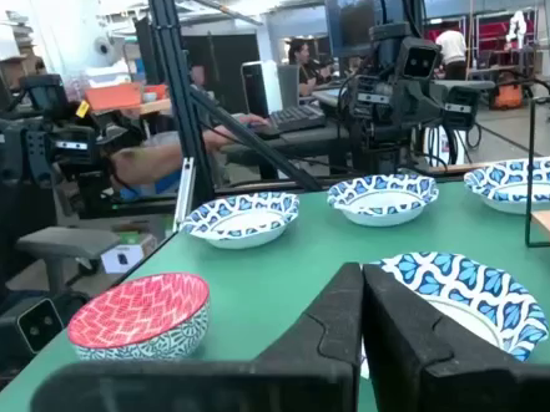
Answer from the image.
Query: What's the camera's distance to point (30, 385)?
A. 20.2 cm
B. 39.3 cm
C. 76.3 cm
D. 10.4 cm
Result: B. 39.3 cm
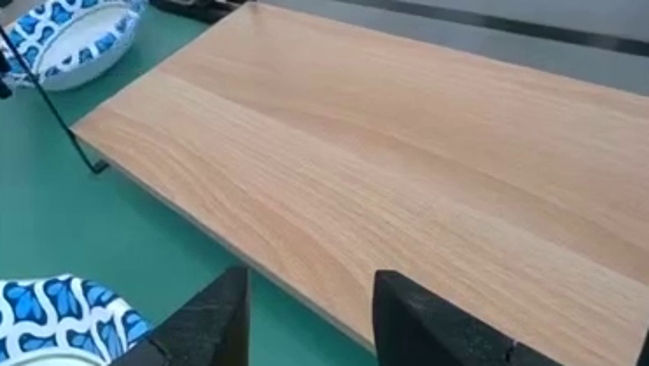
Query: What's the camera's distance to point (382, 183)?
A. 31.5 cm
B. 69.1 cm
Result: A. 31.5 cm
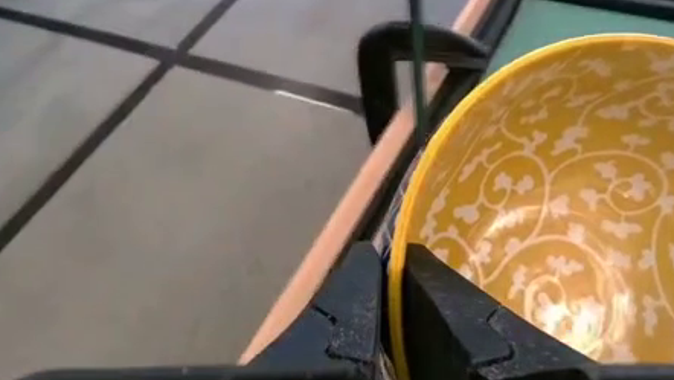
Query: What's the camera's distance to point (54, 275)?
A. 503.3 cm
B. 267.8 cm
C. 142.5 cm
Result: C. 142.5 cm
